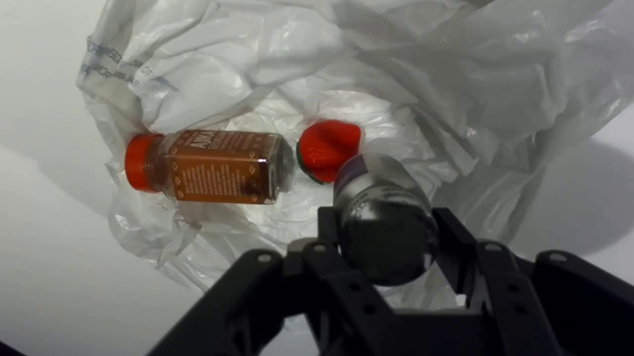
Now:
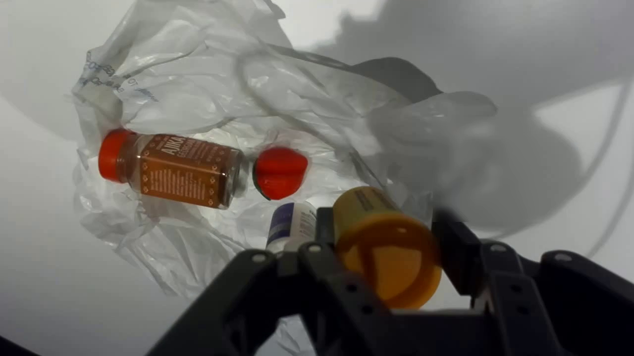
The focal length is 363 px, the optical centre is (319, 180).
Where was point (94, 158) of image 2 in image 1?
[123, 170]
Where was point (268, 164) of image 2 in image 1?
[314, 143]
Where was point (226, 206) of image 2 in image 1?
[273, 201]
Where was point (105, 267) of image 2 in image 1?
[161, 296]
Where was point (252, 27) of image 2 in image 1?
out of view
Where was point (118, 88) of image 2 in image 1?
[132, 81]
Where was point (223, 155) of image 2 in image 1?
[260, 142]
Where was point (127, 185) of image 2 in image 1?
[161, 193]
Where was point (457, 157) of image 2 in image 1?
[564, 76]
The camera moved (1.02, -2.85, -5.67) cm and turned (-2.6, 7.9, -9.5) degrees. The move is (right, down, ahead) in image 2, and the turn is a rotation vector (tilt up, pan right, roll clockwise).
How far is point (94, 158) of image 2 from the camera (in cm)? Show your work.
In image 1: (123, 170)
Lens distortion: small
Corrected for the turn = (123, 170) rotated by (2.6, -7.9, 9.5) degrees = (58, 112)
Shift in y = 112 - 158 = -46 px
Pixels from centre = 112 - 180 = -68 px
Depth = (focal length * move down - pixels from centre * move ahead) / shift = (363 * (-2.85) - (-68) * (-5.67)) / (-46) = (-1034.55 - 385.56) / (-46) = -1420.11 / (-46) = 30.9 cm
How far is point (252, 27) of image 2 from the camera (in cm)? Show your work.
In image 1: out of view, so can't triangulate
Depth ≈ 26.6 cm
